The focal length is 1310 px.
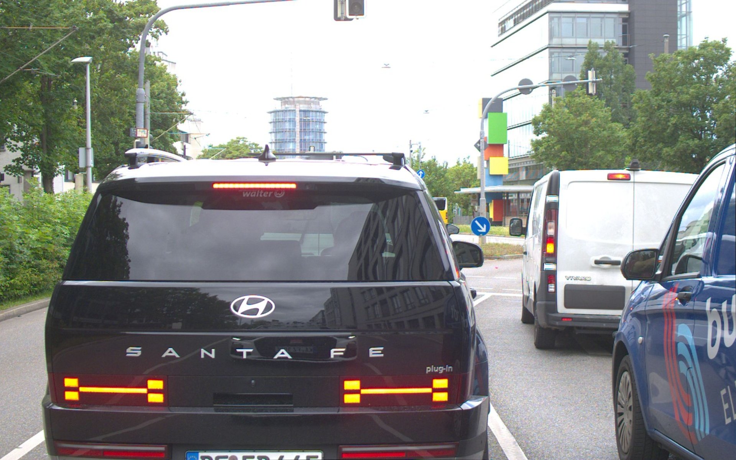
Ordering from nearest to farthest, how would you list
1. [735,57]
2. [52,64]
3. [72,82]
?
1. [52,64]
2. [72,82]
3. [735,57]

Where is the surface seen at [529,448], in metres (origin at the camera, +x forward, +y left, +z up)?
(8.39, -1.04, -1.42)

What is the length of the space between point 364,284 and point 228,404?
684 millimetres

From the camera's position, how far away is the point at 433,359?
4.96 m

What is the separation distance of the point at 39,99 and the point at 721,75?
109 feet

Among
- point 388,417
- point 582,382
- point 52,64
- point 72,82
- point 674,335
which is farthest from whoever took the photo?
point 72,82

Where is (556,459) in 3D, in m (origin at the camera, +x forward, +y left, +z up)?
(8.00, -1.16, -1.41)

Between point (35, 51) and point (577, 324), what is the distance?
3217 cm

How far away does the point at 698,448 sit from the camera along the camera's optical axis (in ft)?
20.0

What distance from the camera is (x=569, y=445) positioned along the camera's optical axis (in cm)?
847

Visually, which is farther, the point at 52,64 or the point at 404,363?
the point at 52,64

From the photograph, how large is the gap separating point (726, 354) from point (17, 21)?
41.5 m

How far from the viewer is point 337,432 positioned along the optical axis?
491 cm

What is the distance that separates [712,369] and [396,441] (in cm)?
175

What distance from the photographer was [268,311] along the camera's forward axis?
4838 millimetres

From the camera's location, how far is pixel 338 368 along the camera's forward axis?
15.8 feet

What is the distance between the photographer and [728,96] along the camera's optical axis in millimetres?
64092

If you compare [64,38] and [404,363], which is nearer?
[404,363]

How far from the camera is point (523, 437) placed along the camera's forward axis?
8806 millimetres

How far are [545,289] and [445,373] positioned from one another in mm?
9746

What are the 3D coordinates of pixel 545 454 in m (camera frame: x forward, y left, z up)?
(8.12, -1.11, -1.41)

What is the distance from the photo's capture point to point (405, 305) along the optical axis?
16.0ft

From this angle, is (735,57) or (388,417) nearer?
(388,417)
